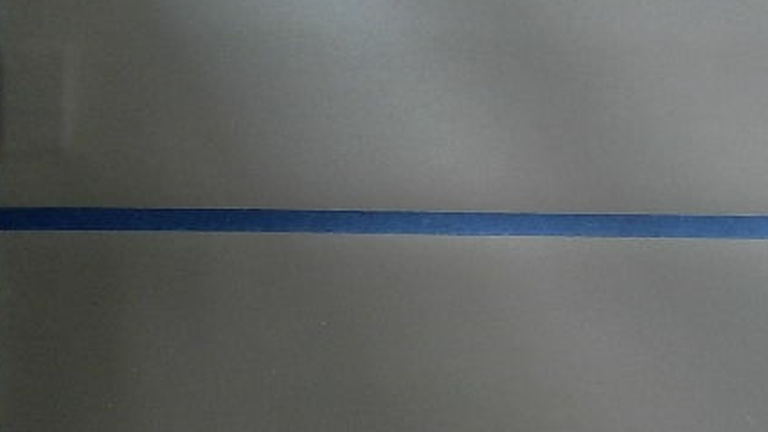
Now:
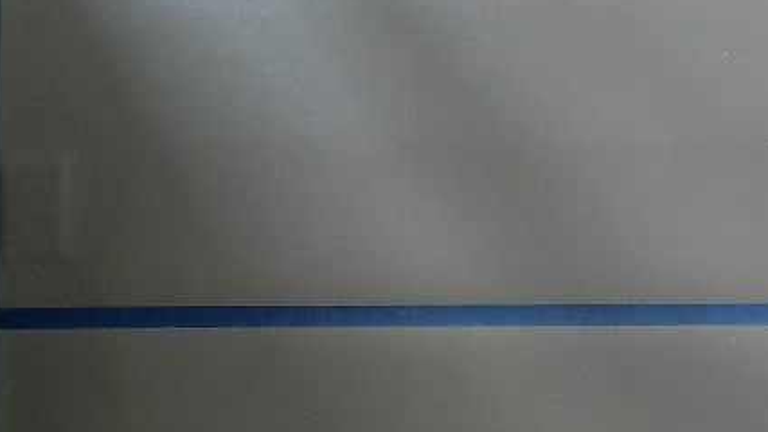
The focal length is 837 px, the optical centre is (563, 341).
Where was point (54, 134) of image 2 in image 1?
[57, 21]
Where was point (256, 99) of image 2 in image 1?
out of view
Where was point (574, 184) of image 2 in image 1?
[613, 85]
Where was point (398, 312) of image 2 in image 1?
[423, 218]
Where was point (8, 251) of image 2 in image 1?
[6, 145]
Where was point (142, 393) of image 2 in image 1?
[150, 299]
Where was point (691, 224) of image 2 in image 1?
[737, 130]
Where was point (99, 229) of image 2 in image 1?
[105, 124]
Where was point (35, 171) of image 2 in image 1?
[36, 61]
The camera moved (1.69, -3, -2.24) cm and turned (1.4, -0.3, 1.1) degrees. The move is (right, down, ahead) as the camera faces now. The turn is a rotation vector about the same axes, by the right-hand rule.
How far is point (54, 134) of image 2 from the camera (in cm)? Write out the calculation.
Same point in image 1: (57, 21)
Lens distortion: small
Corrected for the turn = (57, 21) rotated by (-1.4, 0.3, -1.1) degrees = (62, 55)
Parallax in y = 55 - 134 = -79 px
Pixels from centre = 55 - 341 = -286 px
Depth = (focal length * move down - pixels from centre * move ahead) / parallax = (837 * (-3) - (-286) * (-2.24)) / (-79) = (-2511 - 640.64) / (-79) = -3151.64 / (-79) = 39.9 cm
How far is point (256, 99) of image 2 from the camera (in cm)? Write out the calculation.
Same point in image 1: out of view, so can't triangulate
Depth by eye: about 39.7 cm
